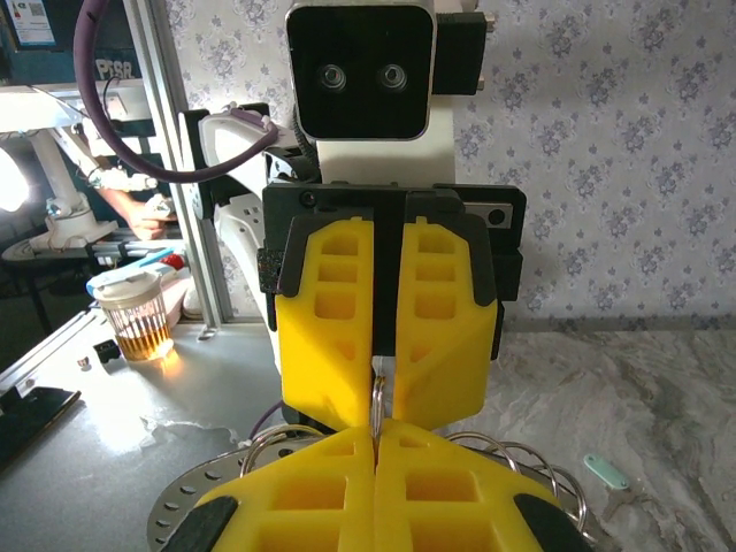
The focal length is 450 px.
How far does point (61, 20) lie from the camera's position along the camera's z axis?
658mm

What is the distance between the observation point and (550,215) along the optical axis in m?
0.686

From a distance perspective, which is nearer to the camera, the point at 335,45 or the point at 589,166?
the point at 335,45

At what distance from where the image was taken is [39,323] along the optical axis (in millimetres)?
2052

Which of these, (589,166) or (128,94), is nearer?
(589,166)

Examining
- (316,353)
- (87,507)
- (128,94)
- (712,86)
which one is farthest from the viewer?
(128,94)

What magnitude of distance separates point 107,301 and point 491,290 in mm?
672

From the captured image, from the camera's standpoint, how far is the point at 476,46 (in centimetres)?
13.3

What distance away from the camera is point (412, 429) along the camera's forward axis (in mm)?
87

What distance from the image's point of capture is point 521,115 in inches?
24.74

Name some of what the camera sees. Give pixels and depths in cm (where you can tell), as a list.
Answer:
- perforated metal disc (174, 490)
- thin silvery keyring (376, 397)
- mint-tagged key (607, 475): 46.0 cm

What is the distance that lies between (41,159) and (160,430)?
0.848 metres

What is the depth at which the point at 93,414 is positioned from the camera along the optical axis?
1.956ft

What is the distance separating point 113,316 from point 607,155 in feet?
2.501

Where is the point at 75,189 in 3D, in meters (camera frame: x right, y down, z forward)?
(-0.748, -0.222, 1.132)

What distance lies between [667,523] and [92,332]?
2.840 feet

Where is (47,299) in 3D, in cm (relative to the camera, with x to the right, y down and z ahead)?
(-155.7, 11.2, 215.2)

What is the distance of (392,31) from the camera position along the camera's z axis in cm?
12.4
